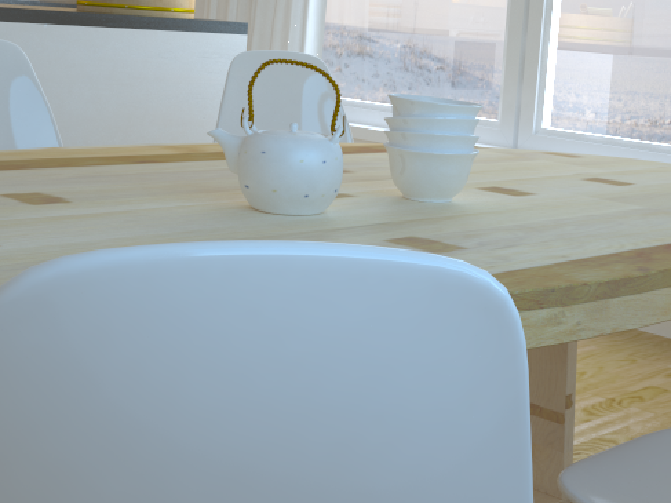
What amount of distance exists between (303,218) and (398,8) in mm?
3451

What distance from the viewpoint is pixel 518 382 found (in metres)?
0.64

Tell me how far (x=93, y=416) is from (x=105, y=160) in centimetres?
157

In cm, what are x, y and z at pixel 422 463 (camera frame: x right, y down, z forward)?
(4, 11, 64)

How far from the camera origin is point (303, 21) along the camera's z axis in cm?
510

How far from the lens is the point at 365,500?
0.63 metres

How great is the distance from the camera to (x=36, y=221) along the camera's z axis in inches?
59.7

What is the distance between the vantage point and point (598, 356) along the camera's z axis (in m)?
3.84

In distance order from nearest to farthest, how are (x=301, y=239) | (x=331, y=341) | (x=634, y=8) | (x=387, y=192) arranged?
(x=331, y=341) → (x=301, y=239) → (x=387, y=192) → (x=634, y=8)

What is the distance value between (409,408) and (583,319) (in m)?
0.81

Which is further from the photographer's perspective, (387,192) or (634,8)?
(634,8)

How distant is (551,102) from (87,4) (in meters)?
1.73

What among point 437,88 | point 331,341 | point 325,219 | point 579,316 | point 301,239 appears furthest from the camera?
point 437,88

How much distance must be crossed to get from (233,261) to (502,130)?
413 centimetres

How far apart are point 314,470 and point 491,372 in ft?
0.33

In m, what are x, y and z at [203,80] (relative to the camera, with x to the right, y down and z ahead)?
(-0.42, -0.54, 3.87)

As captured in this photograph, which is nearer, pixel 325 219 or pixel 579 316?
pixel 579 316

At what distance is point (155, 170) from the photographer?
202 centimetres

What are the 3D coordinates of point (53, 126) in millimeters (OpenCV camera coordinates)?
(-606, -271, 2645)

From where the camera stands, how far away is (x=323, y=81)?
3.10 metres

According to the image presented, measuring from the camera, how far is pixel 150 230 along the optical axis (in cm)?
150

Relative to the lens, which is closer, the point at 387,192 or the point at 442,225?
the point at 442,225

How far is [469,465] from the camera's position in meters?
0.65
